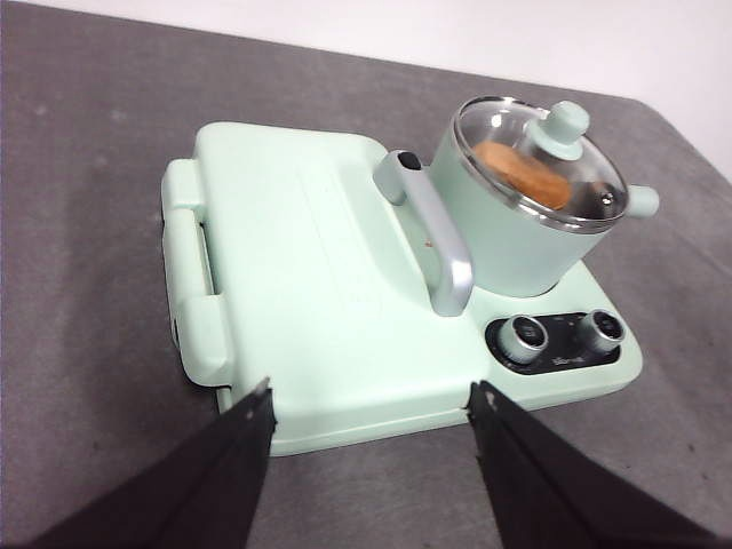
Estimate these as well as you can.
**To bring the small steamer located at column 503, row 235 within the gripper's grasp, should the gripper travel toward the camera image's left side?**
no

**Which half, bottom or top, does the small steamer located at column 503, row 235 occupy after the frame is given a three-quarter turn clockwise?**
top

